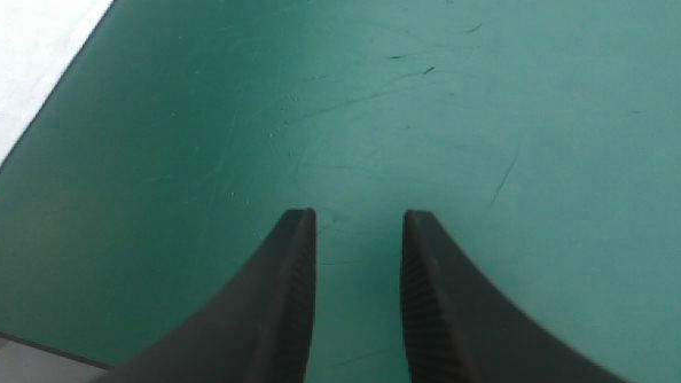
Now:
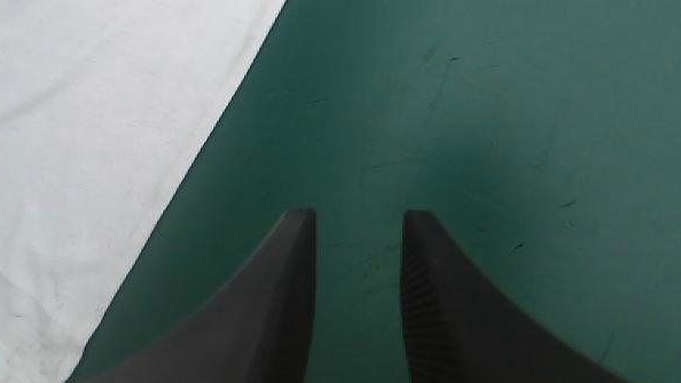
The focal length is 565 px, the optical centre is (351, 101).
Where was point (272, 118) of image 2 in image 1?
out of view
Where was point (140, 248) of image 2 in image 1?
[40, 100]
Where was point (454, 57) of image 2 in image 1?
out of view
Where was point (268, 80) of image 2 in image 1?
out of view
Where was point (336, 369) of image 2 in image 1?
[246, 203]
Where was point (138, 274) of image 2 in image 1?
[35, 127]
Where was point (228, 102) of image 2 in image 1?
out of view
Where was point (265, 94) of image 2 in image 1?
out of view
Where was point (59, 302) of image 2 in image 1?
out of view
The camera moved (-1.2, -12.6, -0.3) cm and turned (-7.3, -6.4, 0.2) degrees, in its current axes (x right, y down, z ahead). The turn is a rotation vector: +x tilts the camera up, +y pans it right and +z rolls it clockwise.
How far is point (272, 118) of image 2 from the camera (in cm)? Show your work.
In image 1: out of view, so can't triangulate
Depth by eye ≈ 32.0 cm
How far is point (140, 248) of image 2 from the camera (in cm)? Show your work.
In image 1: (40, 100)
Lens distortion: small
Without the rotation = (40, 100) rotated by (7.3, 6.4, -0.2) degrees = (116, 30)
Disparity in y = 30 - 248 = -218 px
Pixels from centre = 30 - 101 = -71 px
Depth = (focal length · move down - pixels from centre · move ahead) / disparity = (565 · (-12.6) - (-71) · (-0.3)) / (-218) = (-7119 - 21.3) / (-218) = -7140.3 / (-218) = 32.8 cm
